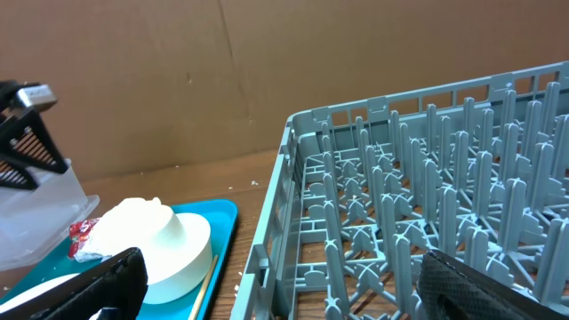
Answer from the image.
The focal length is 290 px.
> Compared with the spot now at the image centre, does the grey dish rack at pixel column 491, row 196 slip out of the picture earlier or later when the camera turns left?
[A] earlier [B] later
[A] earlier
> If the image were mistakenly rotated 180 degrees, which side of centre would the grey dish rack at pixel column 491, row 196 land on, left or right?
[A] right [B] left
[B] left
